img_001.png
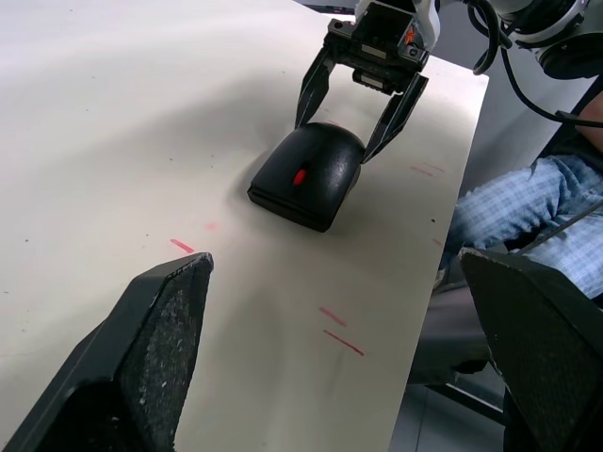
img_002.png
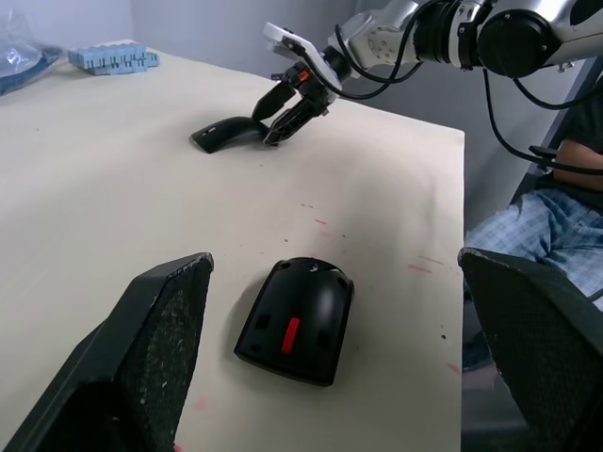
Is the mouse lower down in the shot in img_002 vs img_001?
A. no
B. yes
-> B
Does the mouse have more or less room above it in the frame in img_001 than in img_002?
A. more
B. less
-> B
